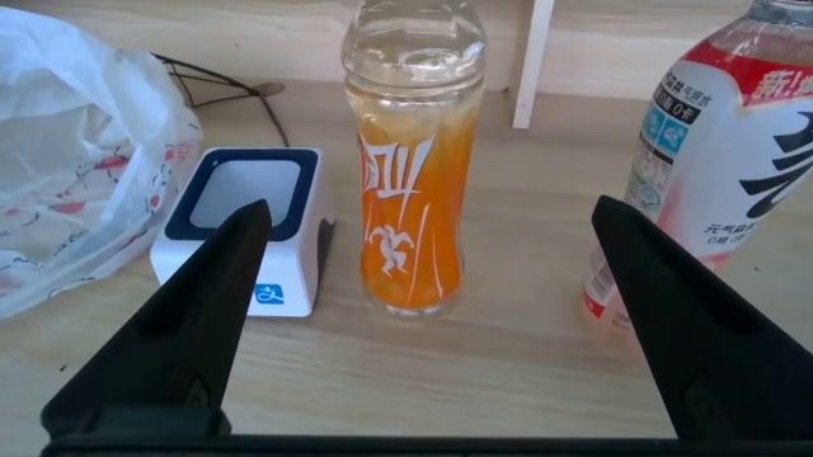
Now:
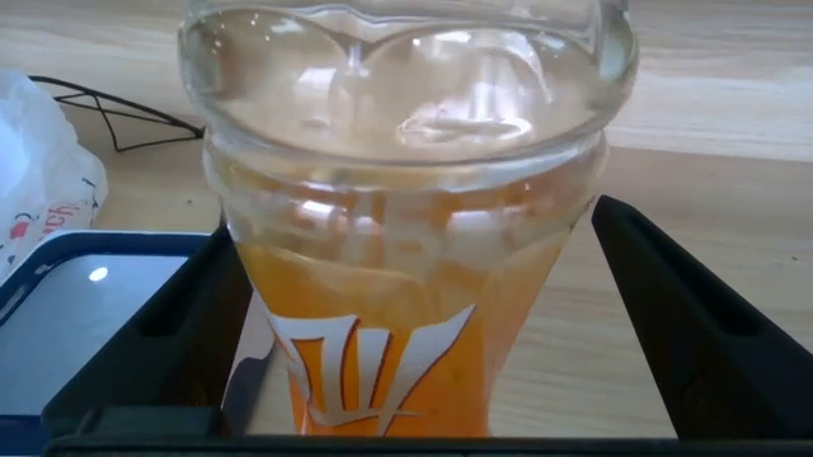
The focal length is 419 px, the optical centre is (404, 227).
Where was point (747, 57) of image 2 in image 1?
[674, 21]
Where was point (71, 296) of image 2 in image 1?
[230, 181]
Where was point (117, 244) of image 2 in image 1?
[245, 155]
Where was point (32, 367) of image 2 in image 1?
[225, 210]
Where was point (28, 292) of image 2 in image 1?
[206, 179]
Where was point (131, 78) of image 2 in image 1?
[195, 47]
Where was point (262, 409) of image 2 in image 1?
[331, 252]
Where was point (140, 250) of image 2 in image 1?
[259, 158]
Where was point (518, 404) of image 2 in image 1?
[482, 248]
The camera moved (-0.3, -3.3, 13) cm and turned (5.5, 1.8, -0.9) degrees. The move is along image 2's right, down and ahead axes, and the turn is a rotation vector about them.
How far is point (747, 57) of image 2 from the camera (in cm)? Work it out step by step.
Same point in image 1: (674, 21)
Lens distortion: small
With the camera's turn undone = (674, 21) rotated by (-5.5, -1.8, 0.9) degrees = (648, 76)
Disparity in x = 648 − 747 = -99 px
Pixels from centre = 648 − 404 = 244 px
Depth = (focal length × move right − pixels from centre × move ahead) ÷ disparity = (419 × (-0.3) − 244 × 13) ÷ (-99) = (-125.7 − 3172) ÷ (-99) = -3297.7 ÷ (-99) = 33.3 cm
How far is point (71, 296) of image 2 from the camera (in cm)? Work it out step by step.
Same point in image 1: (230, 181)
Lens distortion: small
With the camera's turn undone = (230, 181) rotated by (-5.5, -1.8, 0.9) degrees = (216, 218)
Disparity in x = 216 − 71 = 145 px
Pixels from centre = 216 − 404 = -188 px
Depth = (focal length × move right − pixels from centre × move ahead) ÷ disparity = (419 × (-0.3) − (-188) × 13) ÷ 145 = (-125.7 − (-2444)) ÷ 145 = 2318.3 ÷ 145 = 16.0 cm
